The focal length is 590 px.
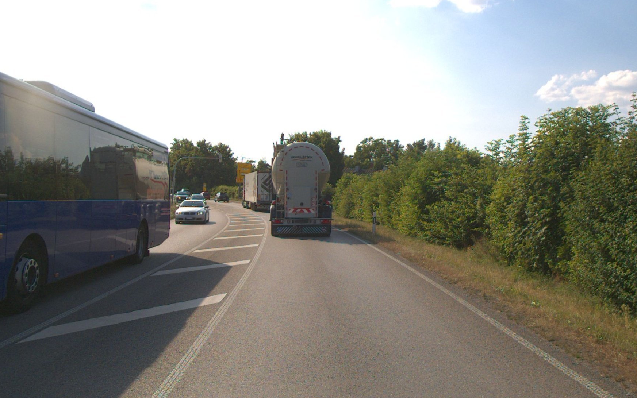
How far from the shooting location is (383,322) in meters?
7.49

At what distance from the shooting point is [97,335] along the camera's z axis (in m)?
6.71

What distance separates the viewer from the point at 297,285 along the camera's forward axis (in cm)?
1055

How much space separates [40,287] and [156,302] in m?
1.57

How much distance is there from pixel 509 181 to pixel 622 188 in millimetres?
5943

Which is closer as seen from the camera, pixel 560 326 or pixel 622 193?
pixel 560 326

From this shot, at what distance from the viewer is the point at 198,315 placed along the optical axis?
7866 millimetres

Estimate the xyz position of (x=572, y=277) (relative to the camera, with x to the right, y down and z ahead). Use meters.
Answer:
(5.02, 1.47, 11.48)

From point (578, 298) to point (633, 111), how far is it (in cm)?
312

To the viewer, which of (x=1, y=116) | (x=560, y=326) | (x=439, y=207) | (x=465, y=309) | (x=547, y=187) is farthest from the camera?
(x=439, y=207)

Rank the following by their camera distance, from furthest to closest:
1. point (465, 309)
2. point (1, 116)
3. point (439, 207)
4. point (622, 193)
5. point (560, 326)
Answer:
point (439, 207), point (622, 193), point (465, 309), point (560, 326), point (1, 116)

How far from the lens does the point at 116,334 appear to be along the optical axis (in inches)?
263

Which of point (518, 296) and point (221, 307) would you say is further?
point (518, 296)

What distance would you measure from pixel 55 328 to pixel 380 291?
16.7 feet

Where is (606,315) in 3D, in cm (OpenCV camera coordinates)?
(411, 159, 829)

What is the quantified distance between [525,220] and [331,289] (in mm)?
5902

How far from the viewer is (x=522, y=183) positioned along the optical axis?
1325cm

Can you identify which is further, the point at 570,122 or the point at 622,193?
the point at 570,122

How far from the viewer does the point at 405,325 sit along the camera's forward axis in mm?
7166

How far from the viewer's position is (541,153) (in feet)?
42.1

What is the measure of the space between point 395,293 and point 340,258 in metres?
5.60

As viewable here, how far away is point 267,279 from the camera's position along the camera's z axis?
1127cm

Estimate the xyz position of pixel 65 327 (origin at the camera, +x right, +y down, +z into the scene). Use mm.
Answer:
(-2976, 1445, 7039)
